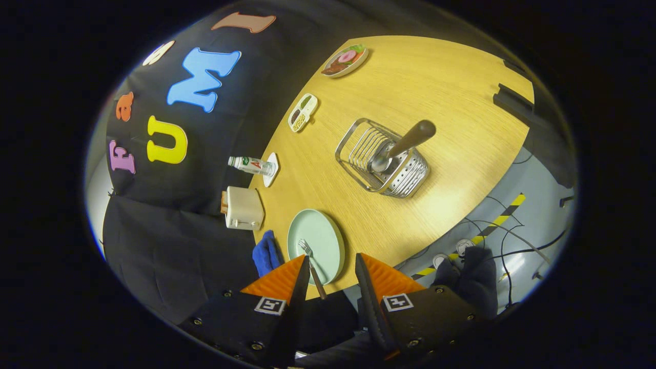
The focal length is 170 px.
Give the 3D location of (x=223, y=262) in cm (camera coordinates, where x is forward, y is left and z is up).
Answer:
(65.9, 55.0, -41.7)

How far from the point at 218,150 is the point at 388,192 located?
762mm

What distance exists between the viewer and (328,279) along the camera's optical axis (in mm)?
301

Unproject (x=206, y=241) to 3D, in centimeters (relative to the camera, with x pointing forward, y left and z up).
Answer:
(67.9, 66.8, -30.7)

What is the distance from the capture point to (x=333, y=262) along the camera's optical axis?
31.0 centimetres

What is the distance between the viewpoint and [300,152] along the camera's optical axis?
0.49m

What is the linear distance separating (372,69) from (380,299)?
49.2 cm

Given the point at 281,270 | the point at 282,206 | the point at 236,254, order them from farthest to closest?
1. the point at 236,254
2. the point at 282,206
3. the point at 281,270

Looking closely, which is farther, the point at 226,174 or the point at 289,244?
the point at 226,174

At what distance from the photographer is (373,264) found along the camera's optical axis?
117mm

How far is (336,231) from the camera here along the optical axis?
29.5 cm

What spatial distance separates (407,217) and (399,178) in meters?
0.07

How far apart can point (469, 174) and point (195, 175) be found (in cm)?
99.2

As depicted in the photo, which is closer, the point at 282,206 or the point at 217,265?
the point at 282,206

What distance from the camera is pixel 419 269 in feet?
2.57

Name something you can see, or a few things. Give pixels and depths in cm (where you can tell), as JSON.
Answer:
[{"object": "pale green plate", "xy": [322, 241], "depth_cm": 34.7}, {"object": "divided snack dish", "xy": [303, 112], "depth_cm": 50.1}, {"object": "blue cloth", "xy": [265, 254], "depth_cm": 46.2}, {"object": "wooden table", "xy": [435, 92], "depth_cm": 19.5}, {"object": "small bottle", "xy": [251, 164], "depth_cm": 54.9}, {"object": "wire cutlery holder", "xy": [409, 179]}]

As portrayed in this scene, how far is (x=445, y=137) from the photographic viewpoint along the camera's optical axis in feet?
0.62

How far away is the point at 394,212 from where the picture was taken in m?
0.24
